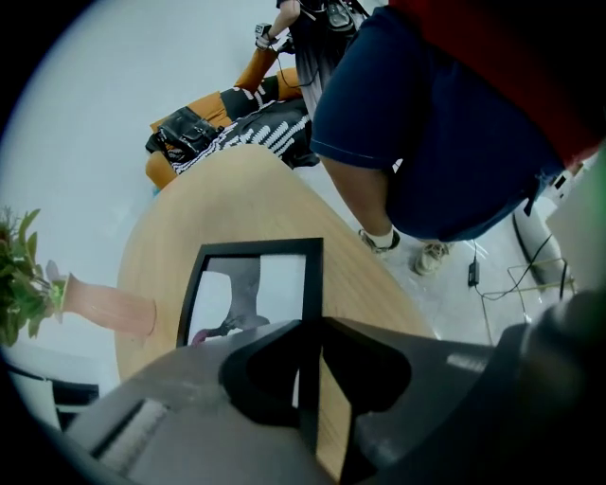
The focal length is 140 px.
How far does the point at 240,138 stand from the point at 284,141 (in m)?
0.279

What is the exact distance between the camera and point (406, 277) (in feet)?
2.240

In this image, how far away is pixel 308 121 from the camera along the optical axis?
0.764m

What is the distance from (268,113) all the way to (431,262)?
1357mm

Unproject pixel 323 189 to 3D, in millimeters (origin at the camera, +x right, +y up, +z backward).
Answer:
(110, 342, -858)

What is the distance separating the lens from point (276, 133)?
0.689 metres

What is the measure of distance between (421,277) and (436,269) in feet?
0.334

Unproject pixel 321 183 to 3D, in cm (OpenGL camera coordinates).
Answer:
(10.2, 39.8, -88.2)

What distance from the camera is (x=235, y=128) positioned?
26.65 inches

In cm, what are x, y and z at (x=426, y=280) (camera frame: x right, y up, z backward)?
(67.7, -20.5, -64.9)

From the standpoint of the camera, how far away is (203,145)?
59.0cm

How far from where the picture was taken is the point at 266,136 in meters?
0.665

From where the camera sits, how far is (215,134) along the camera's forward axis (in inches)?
24.89

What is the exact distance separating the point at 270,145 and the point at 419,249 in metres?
1.071

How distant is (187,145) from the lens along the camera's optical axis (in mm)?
524

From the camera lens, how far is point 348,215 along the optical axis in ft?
2.533
